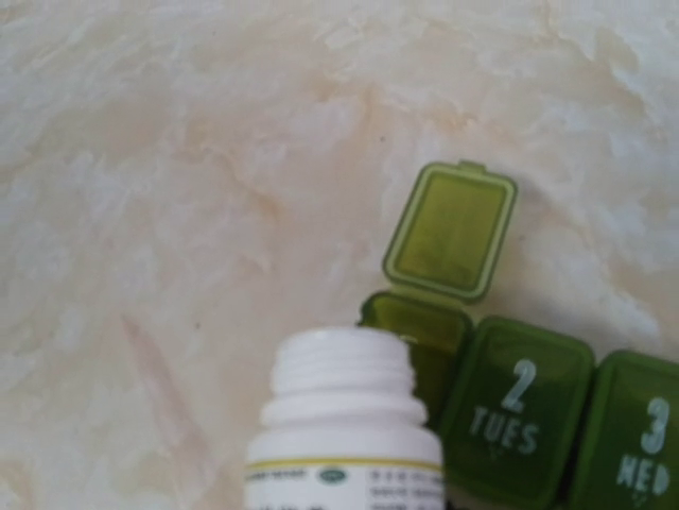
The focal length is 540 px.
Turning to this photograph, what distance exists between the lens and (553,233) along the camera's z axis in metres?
0.158

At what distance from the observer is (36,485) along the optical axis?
0.157 m

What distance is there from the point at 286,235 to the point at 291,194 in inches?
0.67

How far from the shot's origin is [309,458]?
2.96 inches

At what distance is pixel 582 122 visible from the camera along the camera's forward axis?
17.5cm

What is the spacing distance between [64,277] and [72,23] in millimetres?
201

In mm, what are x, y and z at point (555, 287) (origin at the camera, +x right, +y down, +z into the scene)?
(64, 9, 149)

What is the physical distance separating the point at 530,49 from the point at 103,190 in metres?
0.184

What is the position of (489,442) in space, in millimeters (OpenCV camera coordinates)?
(33, 40, 110)

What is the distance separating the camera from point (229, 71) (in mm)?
237

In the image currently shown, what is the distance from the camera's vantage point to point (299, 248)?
0.178m

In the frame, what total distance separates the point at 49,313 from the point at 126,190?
0.059m

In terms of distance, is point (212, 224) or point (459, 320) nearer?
point (459, 320)

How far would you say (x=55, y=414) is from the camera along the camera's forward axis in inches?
6.63

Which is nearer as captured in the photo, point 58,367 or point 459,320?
point 459,320

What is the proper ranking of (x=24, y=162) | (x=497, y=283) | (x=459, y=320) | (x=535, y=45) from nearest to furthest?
(x=459, y=320) → (x=497, y=283) → (x=535, y=45) → (x=24, y=162)

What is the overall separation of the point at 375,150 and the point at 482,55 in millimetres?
61

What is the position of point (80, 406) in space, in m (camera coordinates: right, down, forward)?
(-0.085, 0.050, 0.168)

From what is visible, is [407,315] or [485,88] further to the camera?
[485,88]

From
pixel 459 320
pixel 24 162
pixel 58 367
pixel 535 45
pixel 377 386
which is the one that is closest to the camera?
pixel 377 386

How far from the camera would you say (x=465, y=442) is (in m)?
0.111

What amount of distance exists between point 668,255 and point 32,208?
0.249 m

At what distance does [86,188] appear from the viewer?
221 millimetres
